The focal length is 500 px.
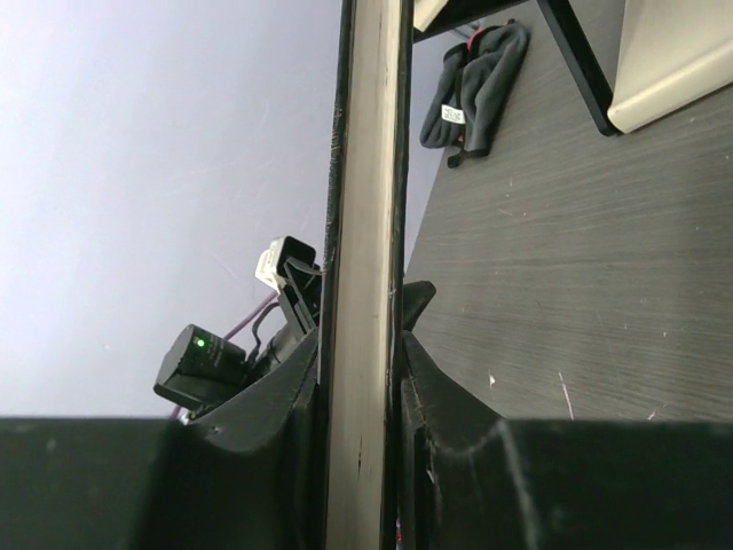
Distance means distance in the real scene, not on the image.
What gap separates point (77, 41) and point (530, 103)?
0.656 meters

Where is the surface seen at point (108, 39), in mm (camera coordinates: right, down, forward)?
(-387, -353, 743)

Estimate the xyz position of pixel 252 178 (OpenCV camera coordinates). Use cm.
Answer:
(-18.5, -15.7, 80.8)

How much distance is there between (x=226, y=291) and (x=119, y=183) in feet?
0.745

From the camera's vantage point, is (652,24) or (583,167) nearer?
(652,24)

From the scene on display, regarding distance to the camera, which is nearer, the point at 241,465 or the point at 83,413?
the point at 241,465

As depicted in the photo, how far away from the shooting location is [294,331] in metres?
0.411

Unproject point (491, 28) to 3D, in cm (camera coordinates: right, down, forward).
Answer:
(18.1, -35.6, 71.4)

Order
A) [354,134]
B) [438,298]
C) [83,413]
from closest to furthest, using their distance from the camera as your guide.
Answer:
[354,134] → [438,298] → [83,413]

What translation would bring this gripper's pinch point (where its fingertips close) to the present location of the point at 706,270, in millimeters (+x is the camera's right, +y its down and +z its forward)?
(230, -23, 179)

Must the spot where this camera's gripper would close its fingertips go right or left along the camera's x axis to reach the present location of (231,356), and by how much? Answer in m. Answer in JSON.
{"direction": "left", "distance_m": 0.114}

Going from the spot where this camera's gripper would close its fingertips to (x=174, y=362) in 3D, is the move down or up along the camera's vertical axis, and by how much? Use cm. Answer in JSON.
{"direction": "down", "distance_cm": 5.1}

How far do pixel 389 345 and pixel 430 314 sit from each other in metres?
0.599

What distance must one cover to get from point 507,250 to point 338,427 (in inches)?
19.41

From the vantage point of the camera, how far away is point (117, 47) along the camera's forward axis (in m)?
0.747

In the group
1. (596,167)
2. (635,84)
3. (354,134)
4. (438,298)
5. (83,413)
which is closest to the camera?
(354,134)

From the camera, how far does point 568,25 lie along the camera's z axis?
43.3cm

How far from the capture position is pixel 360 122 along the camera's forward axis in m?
0.113

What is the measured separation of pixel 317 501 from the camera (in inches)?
3.73

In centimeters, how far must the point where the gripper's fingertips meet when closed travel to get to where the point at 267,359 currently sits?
30.6

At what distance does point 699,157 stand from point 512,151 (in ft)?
0.910

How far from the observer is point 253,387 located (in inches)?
3.82

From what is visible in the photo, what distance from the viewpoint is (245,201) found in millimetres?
805

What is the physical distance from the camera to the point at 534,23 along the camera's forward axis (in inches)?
26.73

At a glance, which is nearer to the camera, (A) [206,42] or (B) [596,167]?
(B) [596,167]

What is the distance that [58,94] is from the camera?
727mm
